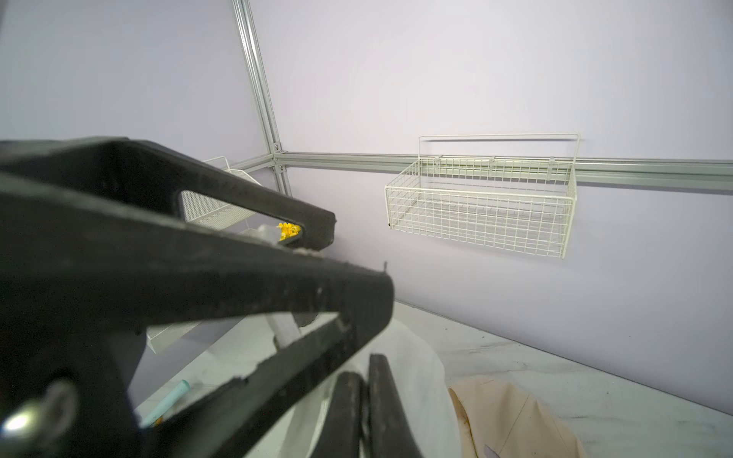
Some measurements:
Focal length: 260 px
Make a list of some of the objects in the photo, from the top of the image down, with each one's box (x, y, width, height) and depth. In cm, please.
- white wire basket: [385, 134, 195, 125]; 48.1 cm
- beige fabric bag: [449, 376, 138, 82]; 38.9 cm
- light blue tube: [140, 380, 51, 47]; 54.8 cm

